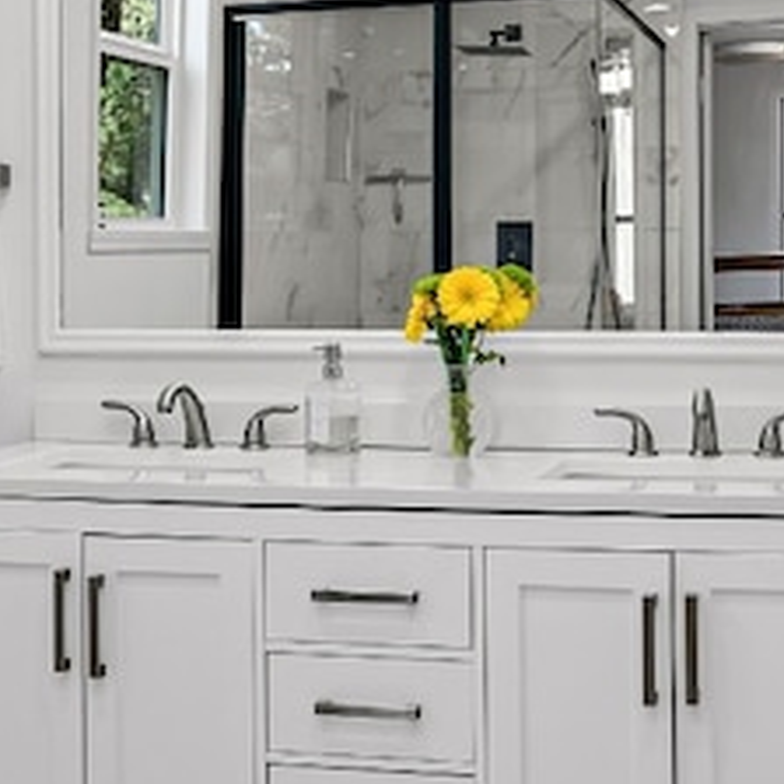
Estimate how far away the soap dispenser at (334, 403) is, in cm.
311.5
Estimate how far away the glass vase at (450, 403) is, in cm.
304.3
